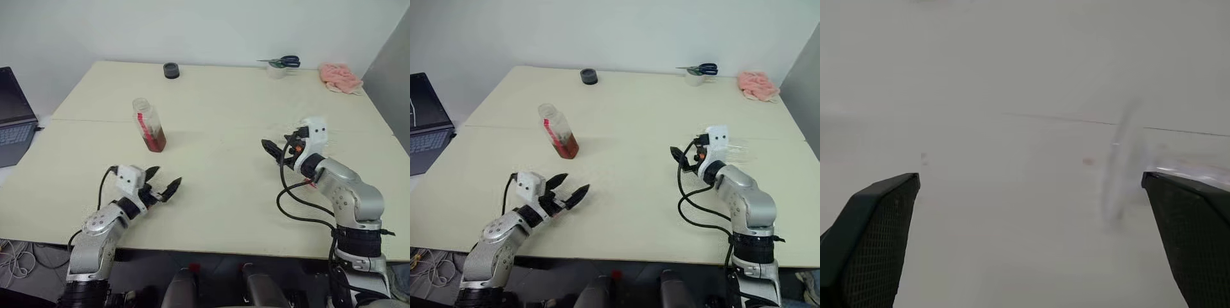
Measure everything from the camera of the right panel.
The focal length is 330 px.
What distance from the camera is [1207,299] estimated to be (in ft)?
0.24

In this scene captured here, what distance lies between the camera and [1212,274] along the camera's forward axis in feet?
0.24

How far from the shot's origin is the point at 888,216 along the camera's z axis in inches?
2.86

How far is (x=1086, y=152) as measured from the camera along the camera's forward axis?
0.782 feet

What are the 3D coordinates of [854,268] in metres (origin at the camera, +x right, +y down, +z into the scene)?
(-0.031, 0.021, 0.058)

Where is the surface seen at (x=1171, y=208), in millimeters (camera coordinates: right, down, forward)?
(38, 14, 89)

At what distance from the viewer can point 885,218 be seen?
71mm

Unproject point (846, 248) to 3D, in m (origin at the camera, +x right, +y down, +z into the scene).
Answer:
(-0.032, 0.017, 0.058)

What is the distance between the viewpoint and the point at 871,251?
6.4 cm

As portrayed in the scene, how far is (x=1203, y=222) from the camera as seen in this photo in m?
0.08

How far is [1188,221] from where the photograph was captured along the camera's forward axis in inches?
3.22

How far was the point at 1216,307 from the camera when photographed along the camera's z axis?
72mm
